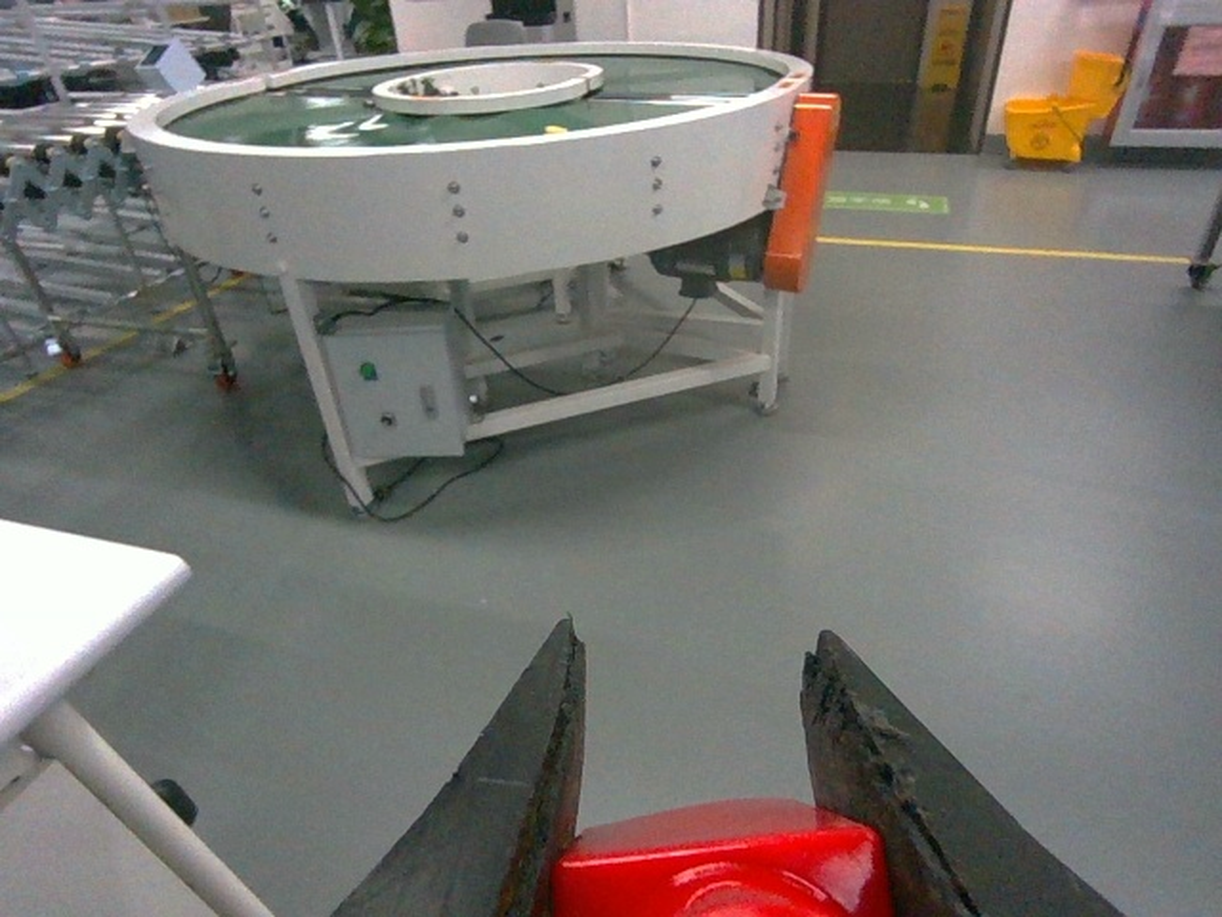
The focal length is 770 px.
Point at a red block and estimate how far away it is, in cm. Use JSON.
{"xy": [739, 858], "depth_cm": 7.2}
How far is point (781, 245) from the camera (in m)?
1.736
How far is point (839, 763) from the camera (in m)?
0.081
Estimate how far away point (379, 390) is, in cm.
164.7
